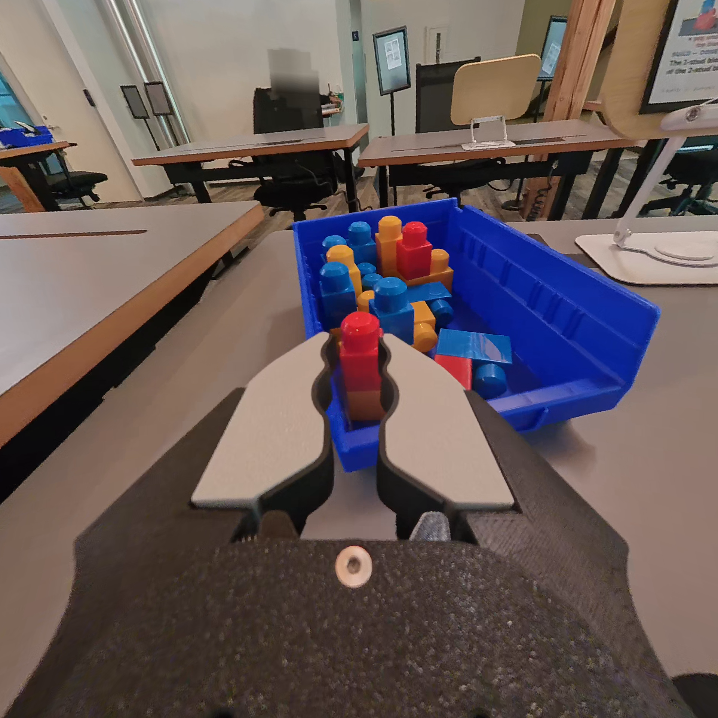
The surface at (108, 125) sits 365 cm from the camera.
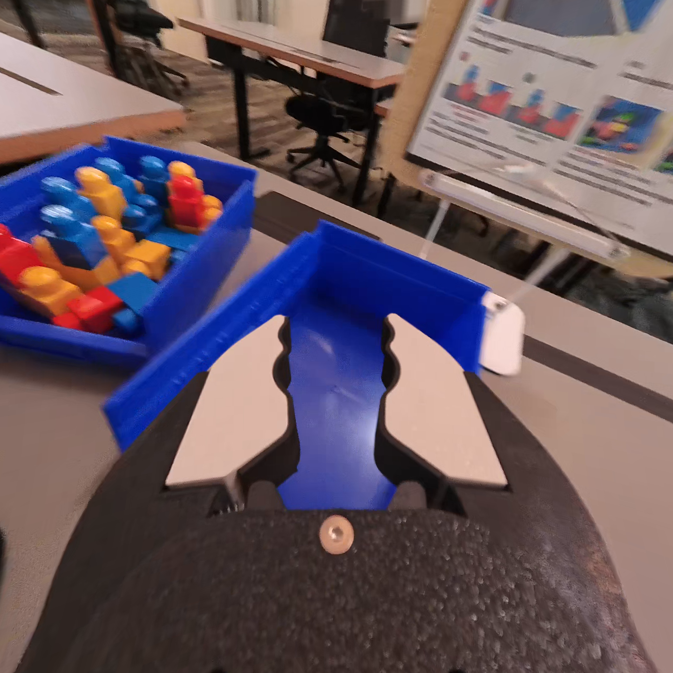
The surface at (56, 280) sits 28 cm from the camera.
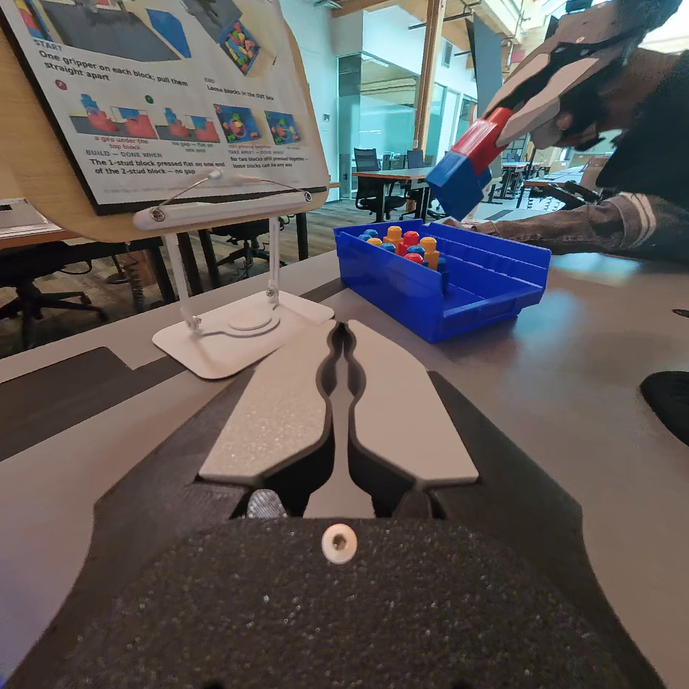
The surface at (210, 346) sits 38 cm from the camera.
